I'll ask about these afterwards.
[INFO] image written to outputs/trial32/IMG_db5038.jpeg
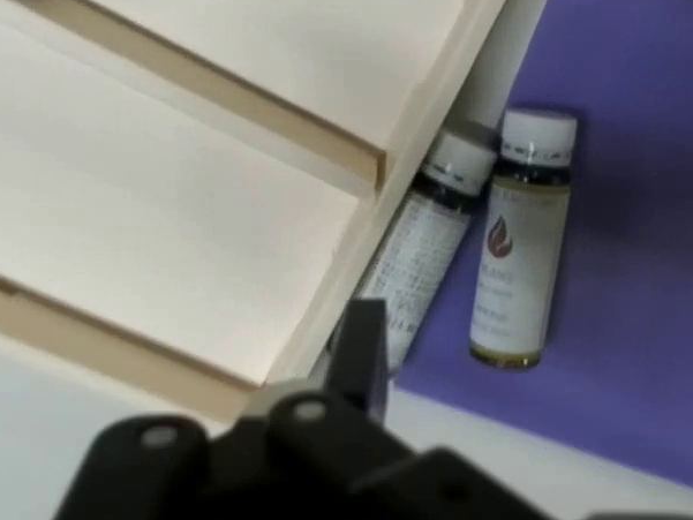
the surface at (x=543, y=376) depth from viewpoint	11.2in
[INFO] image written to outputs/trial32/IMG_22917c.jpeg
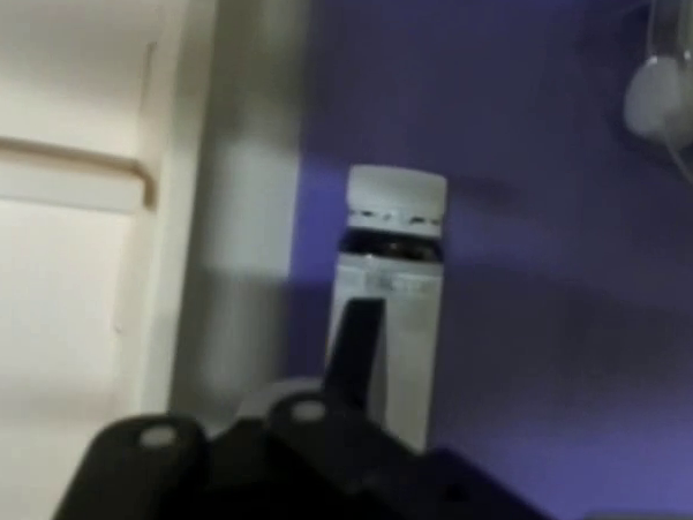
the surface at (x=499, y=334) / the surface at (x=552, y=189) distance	1.6in
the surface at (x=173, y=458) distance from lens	4.2in
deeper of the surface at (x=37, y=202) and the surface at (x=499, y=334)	the surface at (x=499, y=334)
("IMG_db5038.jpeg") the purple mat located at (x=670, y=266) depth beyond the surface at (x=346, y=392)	5.8in
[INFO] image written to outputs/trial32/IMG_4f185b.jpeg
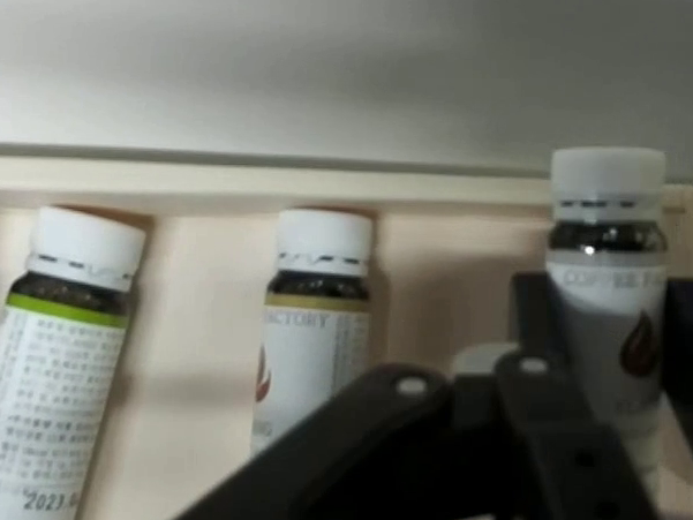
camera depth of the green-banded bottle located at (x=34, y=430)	7.1in
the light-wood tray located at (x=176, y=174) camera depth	7.8in
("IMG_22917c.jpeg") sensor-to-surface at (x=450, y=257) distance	8.3in
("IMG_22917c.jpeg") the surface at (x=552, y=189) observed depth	8.7in
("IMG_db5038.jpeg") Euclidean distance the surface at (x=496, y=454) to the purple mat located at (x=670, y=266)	3.5in
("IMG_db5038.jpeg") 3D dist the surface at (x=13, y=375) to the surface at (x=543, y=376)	6.8in
